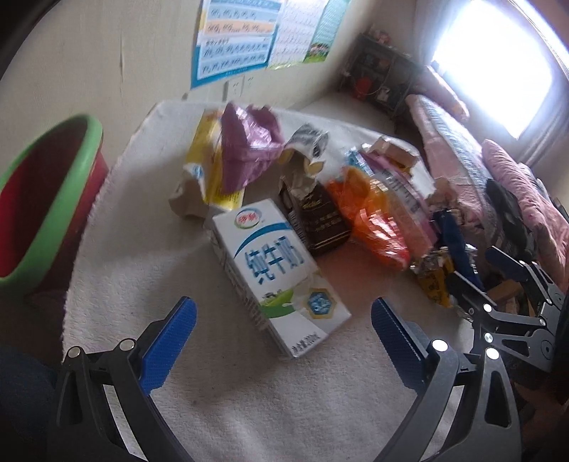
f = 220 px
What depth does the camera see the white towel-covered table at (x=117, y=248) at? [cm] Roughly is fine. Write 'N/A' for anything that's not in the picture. 15
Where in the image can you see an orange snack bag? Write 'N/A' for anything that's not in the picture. (x=373, y=216)
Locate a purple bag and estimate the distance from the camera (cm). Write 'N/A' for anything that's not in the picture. (x=245, y=149), 16 cm
